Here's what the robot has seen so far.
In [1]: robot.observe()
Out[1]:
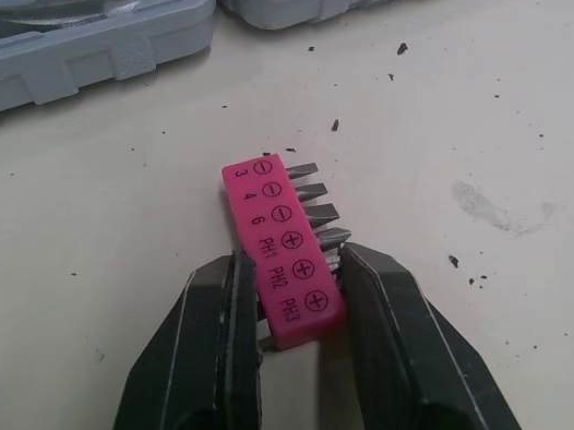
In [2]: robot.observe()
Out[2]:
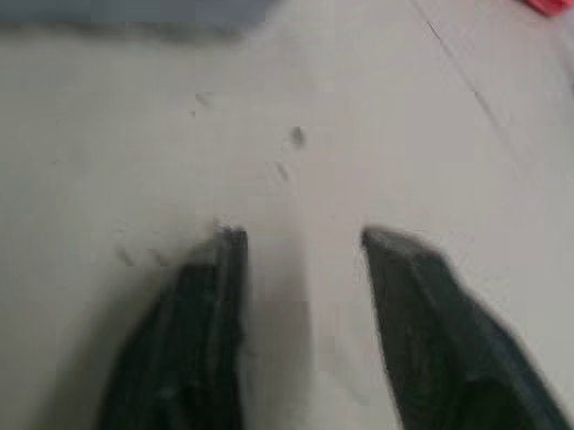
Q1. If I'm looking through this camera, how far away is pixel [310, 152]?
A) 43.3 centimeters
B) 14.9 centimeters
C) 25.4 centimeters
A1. B

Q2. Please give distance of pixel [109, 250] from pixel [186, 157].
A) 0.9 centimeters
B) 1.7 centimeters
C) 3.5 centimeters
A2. C

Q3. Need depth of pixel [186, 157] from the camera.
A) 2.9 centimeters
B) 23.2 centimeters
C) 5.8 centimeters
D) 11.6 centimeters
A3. D

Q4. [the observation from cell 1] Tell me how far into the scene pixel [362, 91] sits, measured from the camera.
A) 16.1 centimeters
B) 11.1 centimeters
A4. A

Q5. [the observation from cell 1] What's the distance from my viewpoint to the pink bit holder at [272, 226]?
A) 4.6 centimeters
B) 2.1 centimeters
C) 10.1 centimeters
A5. C

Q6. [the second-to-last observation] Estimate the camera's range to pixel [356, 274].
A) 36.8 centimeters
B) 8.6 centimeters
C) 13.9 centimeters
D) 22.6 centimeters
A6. B

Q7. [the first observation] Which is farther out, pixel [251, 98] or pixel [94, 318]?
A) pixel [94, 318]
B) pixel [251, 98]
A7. B

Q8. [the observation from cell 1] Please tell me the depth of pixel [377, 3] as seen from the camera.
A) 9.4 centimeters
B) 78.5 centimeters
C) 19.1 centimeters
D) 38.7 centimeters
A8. C

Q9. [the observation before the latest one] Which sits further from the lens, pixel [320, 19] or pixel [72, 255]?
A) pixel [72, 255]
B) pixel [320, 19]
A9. B

